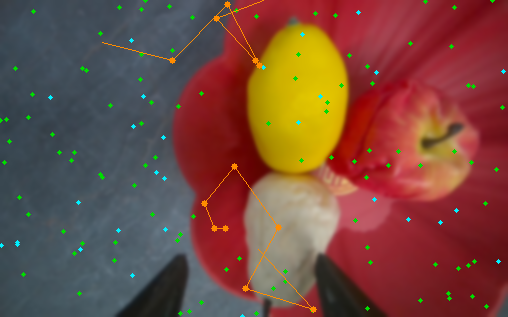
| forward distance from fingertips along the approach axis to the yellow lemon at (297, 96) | 3.3 centimeters |
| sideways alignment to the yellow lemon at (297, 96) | 2.4 centimeters to the right |
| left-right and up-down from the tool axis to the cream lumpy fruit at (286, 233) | 1.9 centimeters to the right, 1.1 centimeters up |
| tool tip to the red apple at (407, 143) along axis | 2.0 centimeters |
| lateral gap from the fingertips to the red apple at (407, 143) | 7.8 centimeters to the right |
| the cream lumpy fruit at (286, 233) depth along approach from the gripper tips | 0.9 centimeters |
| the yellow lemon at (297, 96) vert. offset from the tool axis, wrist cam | 7.5 centimeters up |
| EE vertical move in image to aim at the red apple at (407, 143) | Up |
